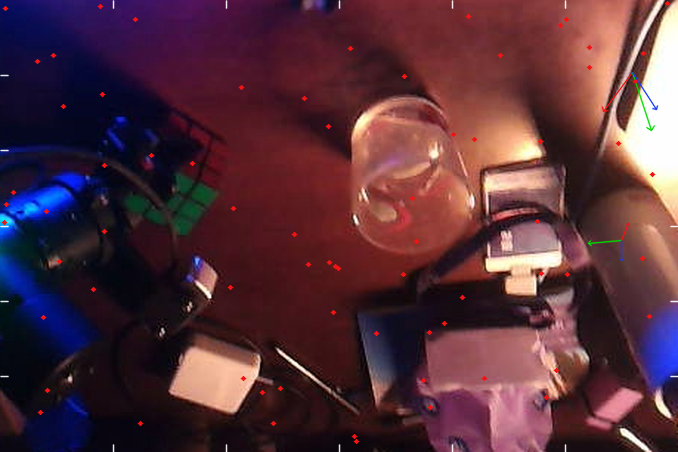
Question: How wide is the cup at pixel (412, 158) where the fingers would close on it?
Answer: 7.8 centimetres.

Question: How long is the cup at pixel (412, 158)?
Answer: 11.6 centimetres.

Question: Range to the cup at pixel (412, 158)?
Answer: 44.4 centimetres.

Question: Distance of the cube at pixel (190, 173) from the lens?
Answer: 48.1 centimetres.

